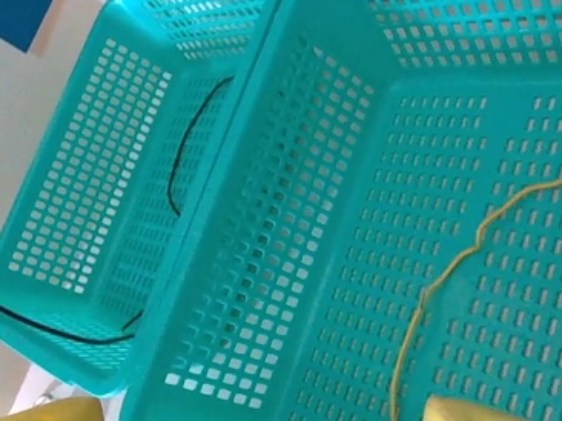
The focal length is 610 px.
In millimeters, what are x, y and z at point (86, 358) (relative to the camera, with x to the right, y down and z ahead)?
(-143, 109, 436)

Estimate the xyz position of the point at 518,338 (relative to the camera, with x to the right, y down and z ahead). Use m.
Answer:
(0.132, 0.071, 0.340)

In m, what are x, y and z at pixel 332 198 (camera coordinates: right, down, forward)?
(0.037, -0.008, 0.443)

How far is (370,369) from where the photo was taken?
38.8 cm

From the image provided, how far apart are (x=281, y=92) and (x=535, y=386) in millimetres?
238

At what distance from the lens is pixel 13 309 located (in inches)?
21.28

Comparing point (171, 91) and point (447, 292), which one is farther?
point (171, 91)

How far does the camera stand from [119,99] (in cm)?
61.6

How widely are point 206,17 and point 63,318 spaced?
12.18 inches

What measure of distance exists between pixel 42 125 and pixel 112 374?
36.5 cm

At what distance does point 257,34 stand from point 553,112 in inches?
7.90

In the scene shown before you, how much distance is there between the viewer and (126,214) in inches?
24.32

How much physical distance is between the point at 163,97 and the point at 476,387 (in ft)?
1.45

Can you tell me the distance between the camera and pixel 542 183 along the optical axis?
36.5 cm

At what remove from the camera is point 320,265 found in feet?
1.44

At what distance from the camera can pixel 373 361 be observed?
389 mm

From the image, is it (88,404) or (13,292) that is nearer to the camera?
(88,404)

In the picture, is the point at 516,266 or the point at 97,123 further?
the point at 97,123

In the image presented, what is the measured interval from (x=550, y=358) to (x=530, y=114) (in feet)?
0.50

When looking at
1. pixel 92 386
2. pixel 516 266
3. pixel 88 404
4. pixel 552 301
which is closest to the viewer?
pixel 88 404

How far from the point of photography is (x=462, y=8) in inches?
14.87

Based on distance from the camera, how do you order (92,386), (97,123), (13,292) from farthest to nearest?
(97,123), (13,292), (92,386)

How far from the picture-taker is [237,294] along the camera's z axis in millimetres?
409
